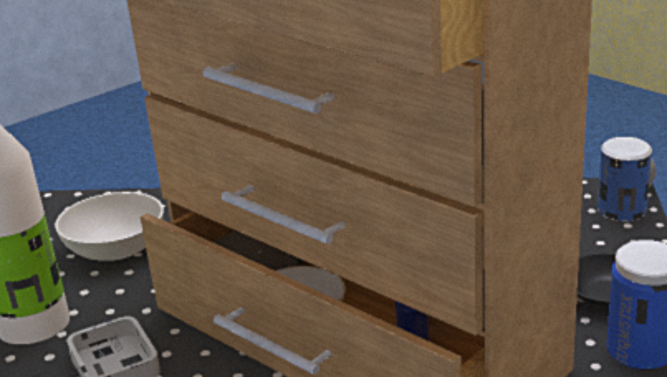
Q1. So how far away from us is the can located at (624, 179) in this picture? A rough figure will do. Spell it out.
A1. One hundred forty-three centimetres

Q2. Tell me the distance between pixel (520, 344) and the bowl located at (106, 225). A rough figure will do. Spell it out.
A2. Seventy-three centimetres

Q3. The bottle located at (7, 227) and the bowl located at (106, 225): how much farther off is the second one? A rough figure will do. Spell it out.
A3. Thirty-one centimetres

Q4. How far back from the lens is the tray located at (113, 356)? A rough figure will do. Spell it out.
A4. One hundred twenty-seven centimetres

Q5. Which is more close to camera, pixel (139, 212) or pixel (558, 288)?
A5. Pixel (558, 288)

Q6. Please tell me the depth of pixel (520, 344) as seen from the camera. A rough figure will do. Spell it out.
A6. One hundred five centimetres

Q7. How far away from the viewer does pixel (93, 374) sit? A rough figure will do. Spell it out.
A7. One hundred twenty-four centimetres

